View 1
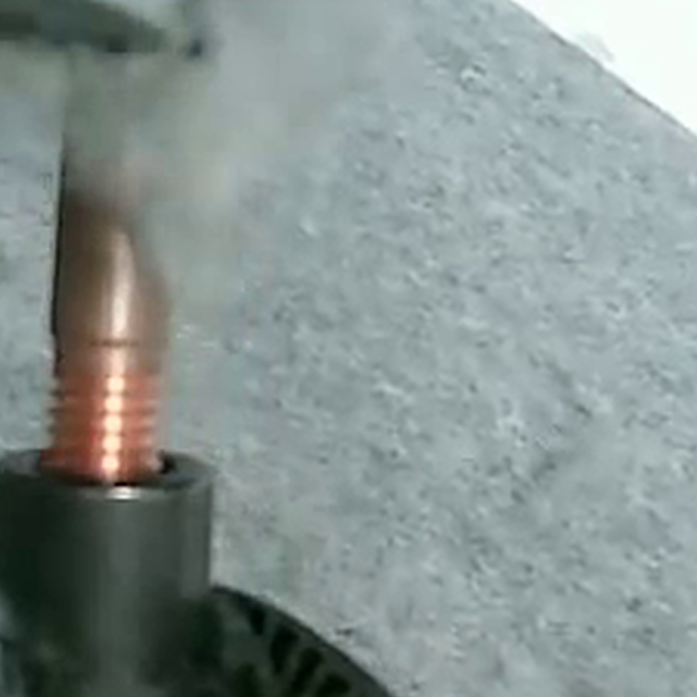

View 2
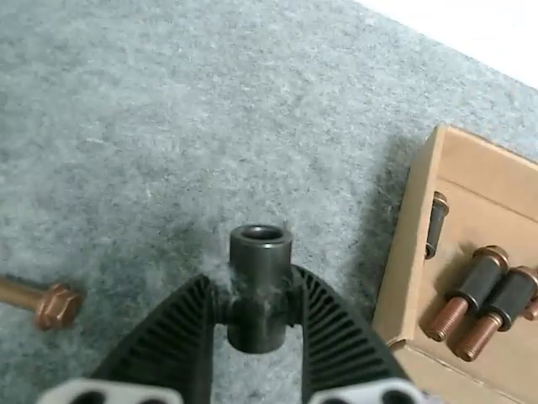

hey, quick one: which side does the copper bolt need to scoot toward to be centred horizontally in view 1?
right

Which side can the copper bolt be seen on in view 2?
right

